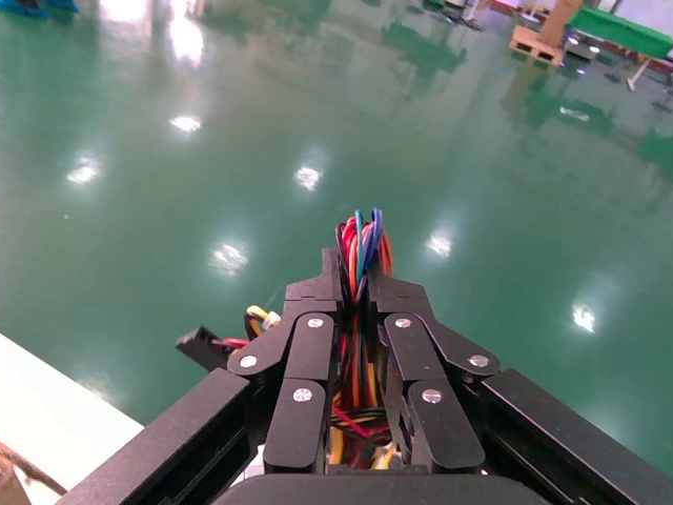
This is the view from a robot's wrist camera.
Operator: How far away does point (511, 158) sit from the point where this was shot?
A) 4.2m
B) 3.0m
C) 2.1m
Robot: B
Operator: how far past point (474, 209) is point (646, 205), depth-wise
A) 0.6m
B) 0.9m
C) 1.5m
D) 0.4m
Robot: A
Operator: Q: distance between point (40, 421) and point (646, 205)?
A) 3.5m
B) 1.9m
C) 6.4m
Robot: A
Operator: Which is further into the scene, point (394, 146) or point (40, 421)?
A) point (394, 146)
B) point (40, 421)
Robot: A
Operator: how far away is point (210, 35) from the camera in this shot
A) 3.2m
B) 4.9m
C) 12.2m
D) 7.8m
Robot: A
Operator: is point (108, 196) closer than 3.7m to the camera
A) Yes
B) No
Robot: A
